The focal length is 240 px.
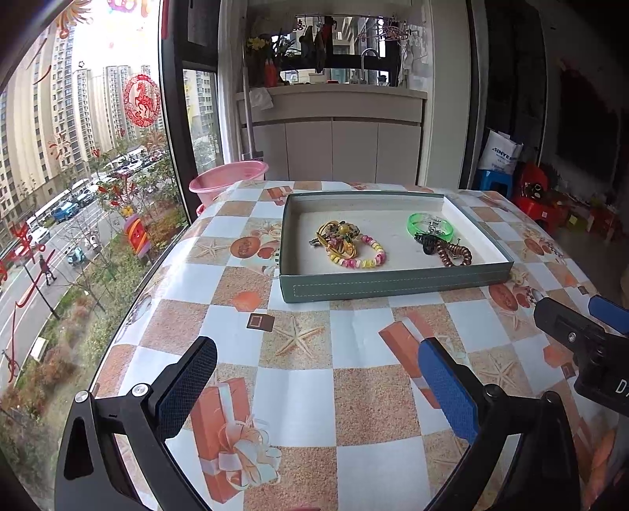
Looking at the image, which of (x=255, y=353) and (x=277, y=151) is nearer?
(x=255, y=353)

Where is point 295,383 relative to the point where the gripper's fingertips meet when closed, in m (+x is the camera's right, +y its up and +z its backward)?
(-0.017, -0.056, -0.046)

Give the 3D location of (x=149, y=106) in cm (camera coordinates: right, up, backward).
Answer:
(-71.1, 69.0, -66.7)

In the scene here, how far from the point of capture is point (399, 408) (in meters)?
0.155

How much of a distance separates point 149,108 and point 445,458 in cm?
127.5

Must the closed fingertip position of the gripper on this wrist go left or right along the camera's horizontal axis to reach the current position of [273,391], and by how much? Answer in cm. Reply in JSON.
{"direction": "left", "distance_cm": 3.4}

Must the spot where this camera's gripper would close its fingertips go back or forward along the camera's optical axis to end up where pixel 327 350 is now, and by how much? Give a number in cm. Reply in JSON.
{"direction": "forward", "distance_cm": 7.1}

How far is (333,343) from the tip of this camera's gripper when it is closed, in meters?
0.083

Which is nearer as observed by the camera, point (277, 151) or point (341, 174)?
point (277, 151)

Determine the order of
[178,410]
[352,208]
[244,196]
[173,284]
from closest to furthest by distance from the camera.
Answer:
[178,410] < [173,284] < [352,208] < [244,196]

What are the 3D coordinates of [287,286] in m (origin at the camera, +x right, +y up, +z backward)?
(-0.028, -0.017, -0.231)

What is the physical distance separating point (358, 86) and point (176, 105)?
997mm

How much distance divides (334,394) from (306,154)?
1.504m

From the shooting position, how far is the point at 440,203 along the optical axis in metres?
0.399

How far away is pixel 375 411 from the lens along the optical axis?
0.509ft

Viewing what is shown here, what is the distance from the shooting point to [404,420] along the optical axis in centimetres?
14.7

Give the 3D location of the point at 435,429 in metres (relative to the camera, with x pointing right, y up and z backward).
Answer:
(0.089, -0.120, -0.136)

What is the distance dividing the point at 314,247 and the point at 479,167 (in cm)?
165.0

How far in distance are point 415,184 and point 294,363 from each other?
5.402 feet

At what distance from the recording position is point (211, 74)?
1.075m

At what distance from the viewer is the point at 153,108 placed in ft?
2.290

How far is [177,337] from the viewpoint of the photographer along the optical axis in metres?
0.198

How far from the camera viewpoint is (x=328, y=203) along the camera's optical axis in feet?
1.301

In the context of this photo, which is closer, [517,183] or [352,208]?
[352,208]

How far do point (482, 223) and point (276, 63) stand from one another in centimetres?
156.3

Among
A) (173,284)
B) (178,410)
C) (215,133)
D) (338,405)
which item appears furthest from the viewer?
(215,133)

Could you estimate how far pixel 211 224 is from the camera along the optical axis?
0.365m
